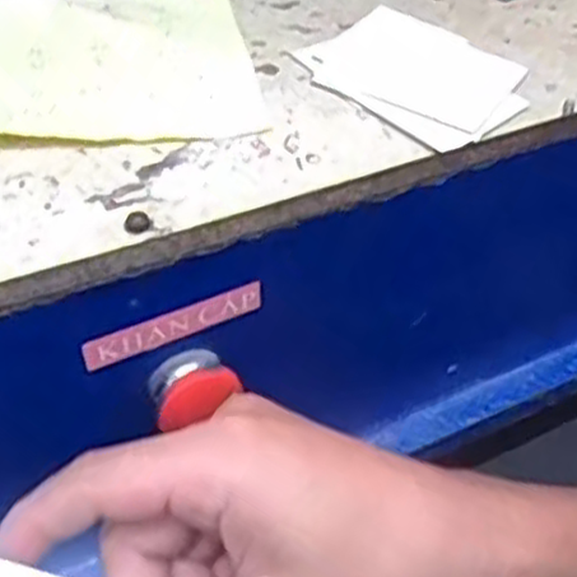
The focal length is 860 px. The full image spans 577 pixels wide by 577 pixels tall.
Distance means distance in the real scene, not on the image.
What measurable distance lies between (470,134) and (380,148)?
0.05 meters

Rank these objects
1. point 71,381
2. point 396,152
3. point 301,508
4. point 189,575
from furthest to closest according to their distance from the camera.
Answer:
1. point 396,152
2. point 71,381
3. point 189,575
4. point 301,508

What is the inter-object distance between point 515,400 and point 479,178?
0.665 ft

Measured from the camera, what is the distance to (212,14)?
0.50 meters

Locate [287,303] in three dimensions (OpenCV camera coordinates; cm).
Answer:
(0.0, 0.7, 40.7)

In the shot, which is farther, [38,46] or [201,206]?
[38,46]

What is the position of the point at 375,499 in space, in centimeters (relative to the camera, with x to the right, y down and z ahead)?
(2.6, 6.4, 26.2)

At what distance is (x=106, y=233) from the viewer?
37.2cm

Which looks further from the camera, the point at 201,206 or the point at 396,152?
the point at 396,152

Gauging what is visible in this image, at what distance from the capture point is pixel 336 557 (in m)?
0.25

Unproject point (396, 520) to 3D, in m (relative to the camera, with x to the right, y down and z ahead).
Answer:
(0.033, 0.069, 0.261)

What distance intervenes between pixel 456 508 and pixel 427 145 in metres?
0.21

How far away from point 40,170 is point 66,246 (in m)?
0.06

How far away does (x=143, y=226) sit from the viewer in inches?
14.73

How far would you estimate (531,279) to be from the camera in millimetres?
543

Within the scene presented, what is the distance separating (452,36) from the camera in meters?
0.50

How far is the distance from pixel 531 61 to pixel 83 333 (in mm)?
306

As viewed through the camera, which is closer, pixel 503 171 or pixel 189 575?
pixel 189 575

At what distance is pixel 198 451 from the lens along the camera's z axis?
0.26 meters

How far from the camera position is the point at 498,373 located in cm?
55.6

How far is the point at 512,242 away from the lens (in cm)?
49.3

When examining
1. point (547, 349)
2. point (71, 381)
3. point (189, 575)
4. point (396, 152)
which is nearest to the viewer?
point (189, 575)

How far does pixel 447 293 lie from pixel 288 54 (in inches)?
6.46
